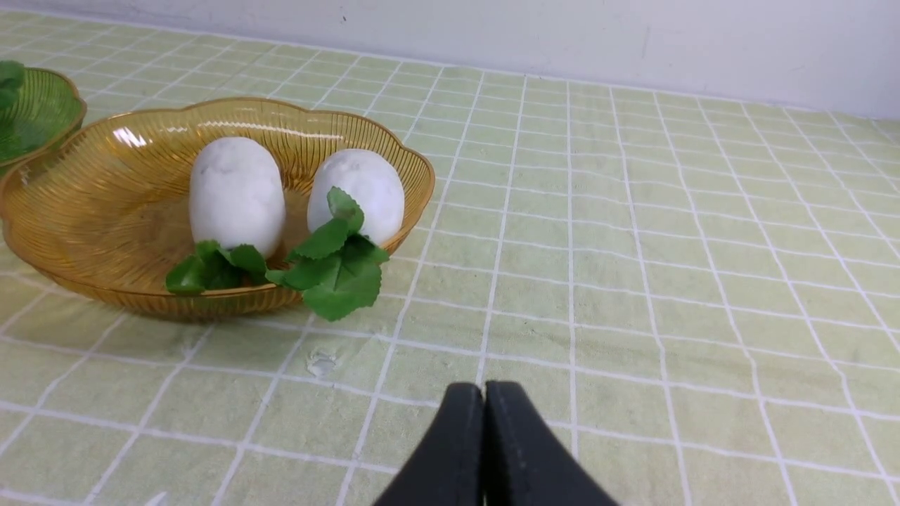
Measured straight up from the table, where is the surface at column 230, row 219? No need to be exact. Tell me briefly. Its height is 41 mm.
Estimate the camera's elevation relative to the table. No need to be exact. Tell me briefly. It's 231 mm up.
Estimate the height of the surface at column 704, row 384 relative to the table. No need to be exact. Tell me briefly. Its height is 0 mm.
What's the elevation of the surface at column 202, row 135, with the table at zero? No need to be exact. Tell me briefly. Its height is 25 mm.
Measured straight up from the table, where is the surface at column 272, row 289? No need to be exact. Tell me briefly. It's 36 mm up.
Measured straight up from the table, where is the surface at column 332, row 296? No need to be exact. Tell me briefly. It's 38 mm up.
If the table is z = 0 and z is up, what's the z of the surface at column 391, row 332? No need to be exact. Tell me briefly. It's 0 mm up.
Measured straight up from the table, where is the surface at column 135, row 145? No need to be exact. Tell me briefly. It's 25 mm up.
